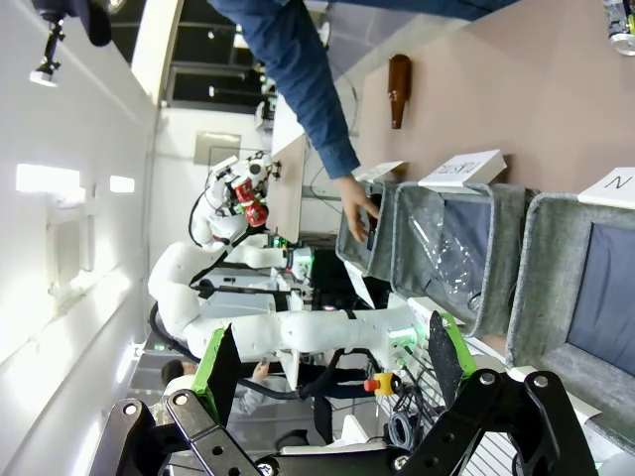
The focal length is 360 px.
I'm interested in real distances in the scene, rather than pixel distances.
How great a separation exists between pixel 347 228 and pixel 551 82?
2.312 feet

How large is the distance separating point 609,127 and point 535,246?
190mm

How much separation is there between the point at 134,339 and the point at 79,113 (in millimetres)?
3128

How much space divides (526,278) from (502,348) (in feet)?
0.621

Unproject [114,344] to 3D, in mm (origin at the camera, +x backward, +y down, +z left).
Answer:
(-3580, 1148, 2314)

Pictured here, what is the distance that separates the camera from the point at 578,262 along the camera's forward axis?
1.224 ft

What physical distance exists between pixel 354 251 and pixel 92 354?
122.15 inches

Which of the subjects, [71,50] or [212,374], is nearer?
[212,374]

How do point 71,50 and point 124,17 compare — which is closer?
point 71,50

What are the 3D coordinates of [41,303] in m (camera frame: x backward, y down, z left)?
(-1.980, 0.418, 1.927)

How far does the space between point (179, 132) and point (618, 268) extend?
218.39 inches

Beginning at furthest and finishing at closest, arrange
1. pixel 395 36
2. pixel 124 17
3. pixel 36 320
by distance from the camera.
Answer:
pixel 124 17
pixel 395 36
pixel 36 320

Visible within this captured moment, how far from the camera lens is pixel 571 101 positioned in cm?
38.8

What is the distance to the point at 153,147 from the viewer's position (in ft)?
16.207

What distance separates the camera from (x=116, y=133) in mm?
3428

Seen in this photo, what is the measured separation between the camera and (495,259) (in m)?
0.443

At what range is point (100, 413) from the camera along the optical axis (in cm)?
287.9

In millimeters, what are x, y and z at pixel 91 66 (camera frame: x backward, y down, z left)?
(-2481, -1564, 1990)

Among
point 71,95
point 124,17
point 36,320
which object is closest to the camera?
point 36,320

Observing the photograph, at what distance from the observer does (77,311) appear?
2556 mm

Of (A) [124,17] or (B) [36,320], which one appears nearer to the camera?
(B) [36,320]

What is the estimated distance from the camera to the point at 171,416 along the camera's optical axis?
0.096m

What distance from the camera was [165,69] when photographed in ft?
14.416
